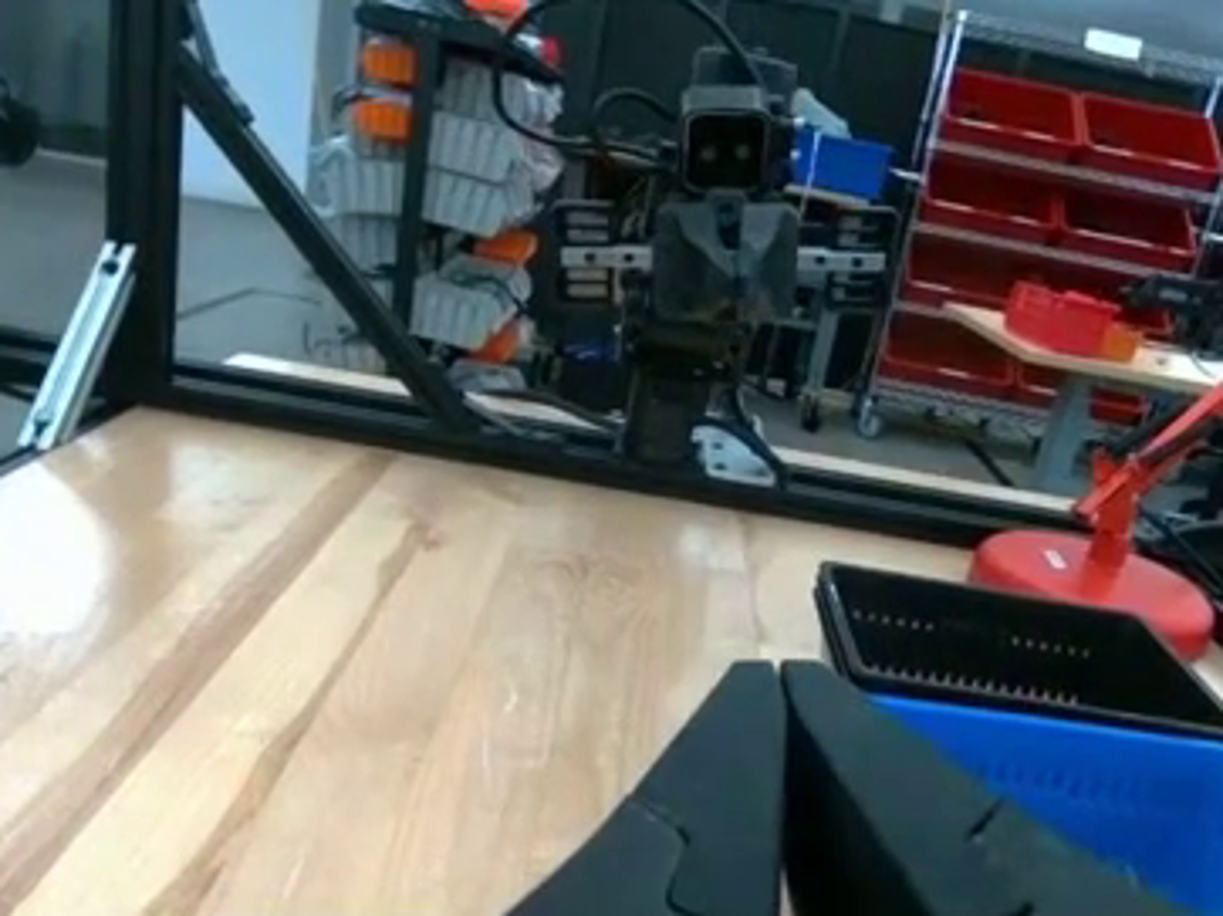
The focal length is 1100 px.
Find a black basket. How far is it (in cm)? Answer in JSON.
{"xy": [951, 643], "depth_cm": 50.1}
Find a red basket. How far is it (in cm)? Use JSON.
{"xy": [1146, 140], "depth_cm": 355.4}
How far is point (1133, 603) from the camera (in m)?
0.647
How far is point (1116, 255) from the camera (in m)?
3.574
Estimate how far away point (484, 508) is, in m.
0.669
